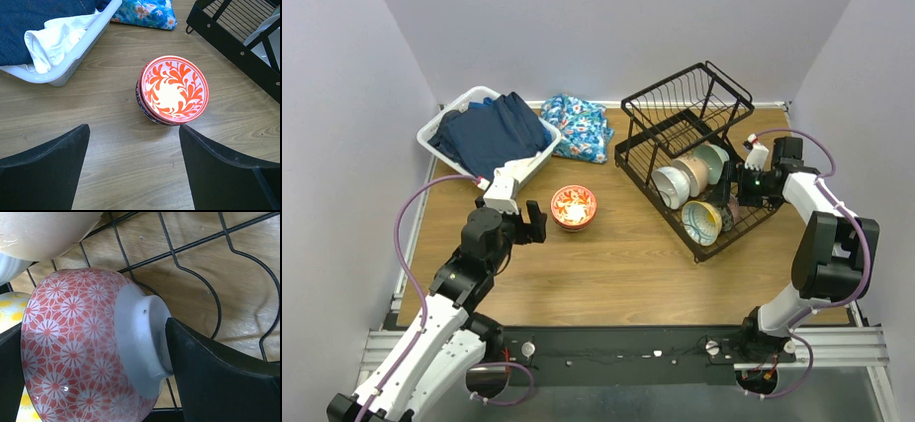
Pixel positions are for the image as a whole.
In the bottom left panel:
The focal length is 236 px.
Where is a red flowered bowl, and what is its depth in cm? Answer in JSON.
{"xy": [78, 369], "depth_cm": 10.8}
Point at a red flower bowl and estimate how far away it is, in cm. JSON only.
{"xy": [74, 387], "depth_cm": 10.8}
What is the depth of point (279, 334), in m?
0.167
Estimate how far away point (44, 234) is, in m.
0.128
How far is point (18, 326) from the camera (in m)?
0.128
